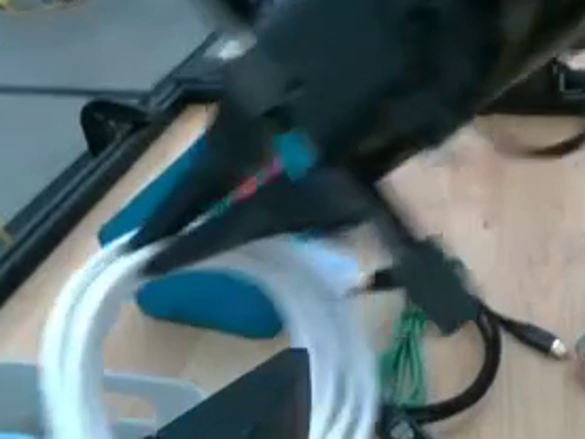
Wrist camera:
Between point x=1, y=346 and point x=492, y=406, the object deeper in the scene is point x=1, y=346.
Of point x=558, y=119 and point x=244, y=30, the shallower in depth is point x=244, y=30.
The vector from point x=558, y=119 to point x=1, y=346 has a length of 50.3 centimeters.
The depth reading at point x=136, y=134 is 68.7 centimeters.
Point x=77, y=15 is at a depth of 390.1 centimeters.
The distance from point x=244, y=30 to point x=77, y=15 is 393.5 centimeters.
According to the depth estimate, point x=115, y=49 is 343.0 centimeters from the camera.
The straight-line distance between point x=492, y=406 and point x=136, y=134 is 44.5 centimeters.
